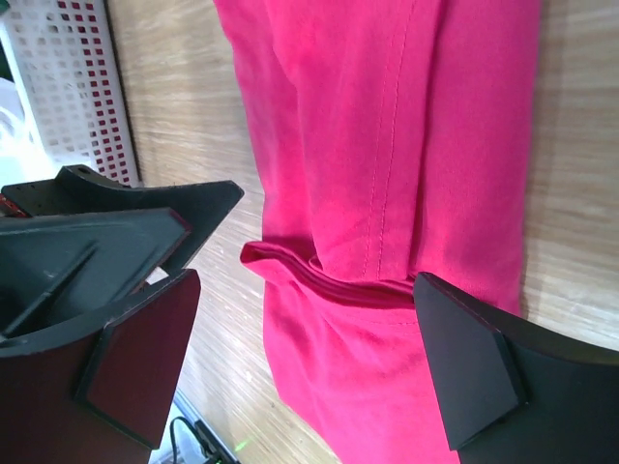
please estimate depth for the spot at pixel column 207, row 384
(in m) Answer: 0.566m
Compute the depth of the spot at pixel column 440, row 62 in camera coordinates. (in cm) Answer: 14.0cm
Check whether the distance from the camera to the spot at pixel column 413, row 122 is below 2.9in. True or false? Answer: False
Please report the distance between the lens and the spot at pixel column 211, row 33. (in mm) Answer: 274mm
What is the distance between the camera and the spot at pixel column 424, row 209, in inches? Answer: 6.5in
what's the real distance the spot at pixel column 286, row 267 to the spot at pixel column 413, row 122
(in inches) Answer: 5.0in
